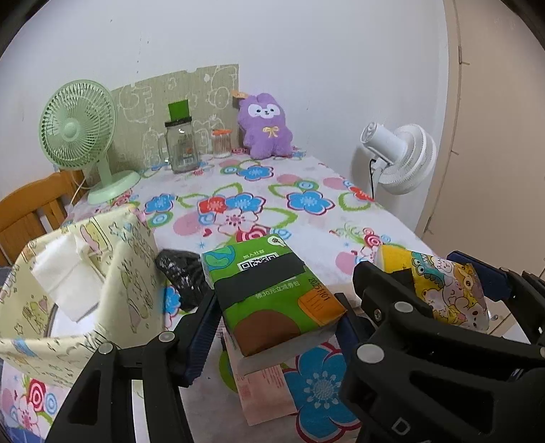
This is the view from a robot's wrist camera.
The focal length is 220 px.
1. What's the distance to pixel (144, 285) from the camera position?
About 0.161 m
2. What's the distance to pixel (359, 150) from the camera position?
About 0.835 m
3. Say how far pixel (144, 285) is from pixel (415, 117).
About 1.184 m
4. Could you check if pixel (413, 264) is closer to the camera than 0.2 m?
Yes
